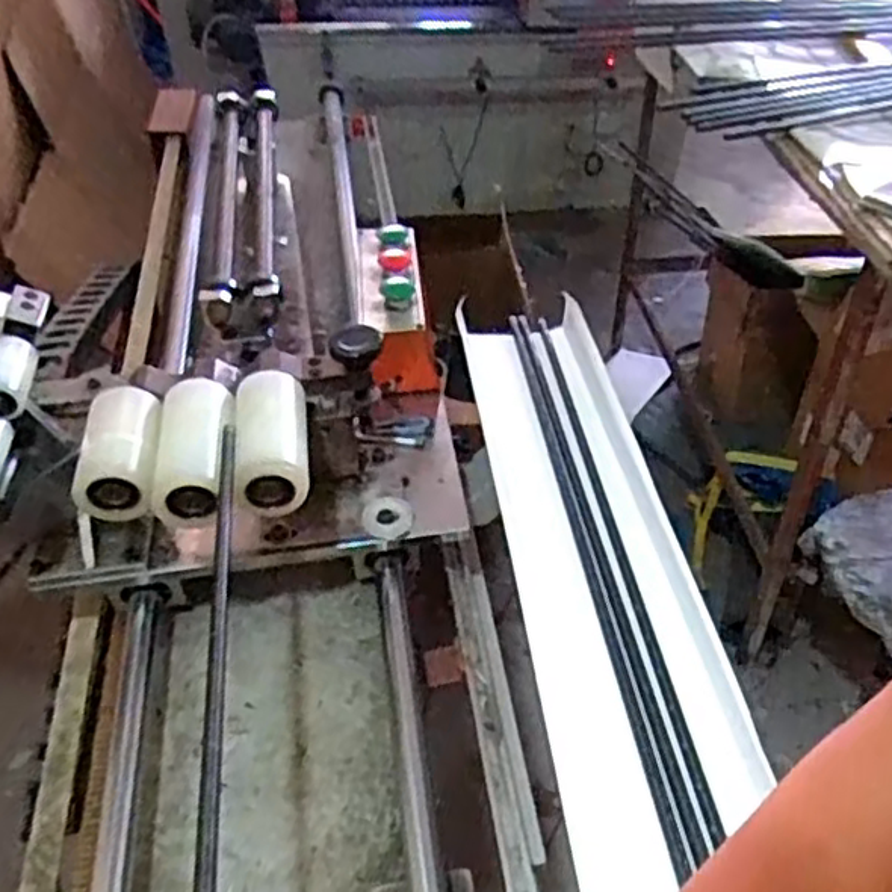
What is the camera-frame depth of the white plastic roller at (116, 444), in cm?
74.7
